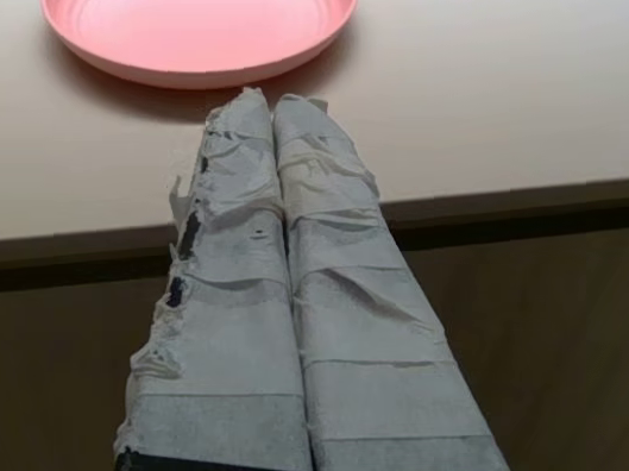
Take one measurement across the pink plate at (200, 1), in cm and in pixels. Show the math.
True size: about 19.1 cm
Endpoints: (43, 1), (354, 1)
Apparent size = 354 - 43 = 311 px
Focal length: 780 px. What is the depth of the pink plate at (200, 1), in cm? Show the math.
Distance from the camera = focal length * true size / apparent size = 780 * 19.1 / 311 = 47.9 cm
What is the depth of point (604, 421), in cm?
55.2
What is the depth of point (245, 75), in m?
0.422
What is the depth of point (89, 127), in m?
0.423
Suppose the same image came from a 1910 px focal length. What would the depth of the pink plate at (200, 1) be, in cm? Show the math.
Distance from the camera = focal length * true size / apparent size = 1910 * 19.1 / 311 = 117.3 cm
